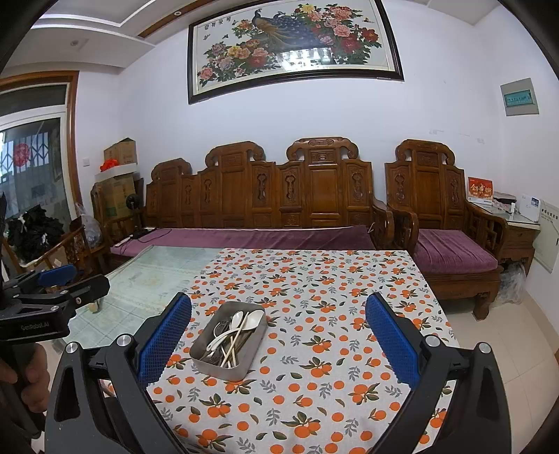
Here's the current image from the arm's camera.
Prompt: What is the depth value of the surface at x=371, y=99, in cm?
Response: 124.9 centimeters

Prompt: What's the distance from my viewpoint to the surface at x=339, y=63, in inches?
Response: 46.9 inches

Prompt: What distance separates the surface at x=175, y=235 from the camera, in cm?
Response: 165.9 centimeters

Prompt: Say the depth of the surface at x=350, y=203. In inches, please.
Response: 57.4 inches

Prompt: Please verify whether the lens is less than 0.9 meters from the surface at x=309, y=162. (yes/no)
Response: No

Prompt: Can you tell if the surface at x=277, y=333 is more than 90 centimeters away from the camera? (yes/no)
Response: No

